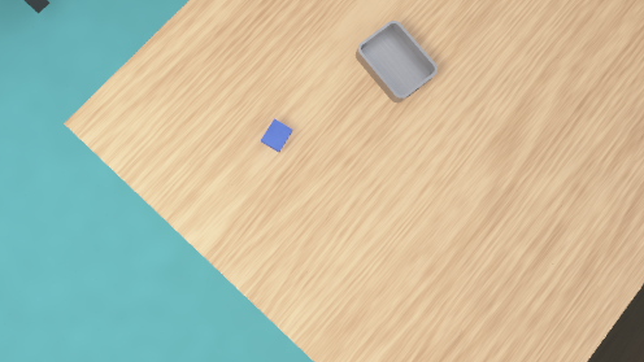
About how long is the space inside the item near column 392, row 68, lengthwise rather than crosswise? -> 0.11 metres
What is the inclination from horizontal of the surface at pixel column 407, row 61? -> 0 degrees
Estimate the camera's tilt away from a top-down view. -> 9 degrees
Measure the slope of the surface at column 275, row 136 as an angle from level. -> 1 degree
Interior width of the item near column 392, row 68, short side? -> 0.08 metres
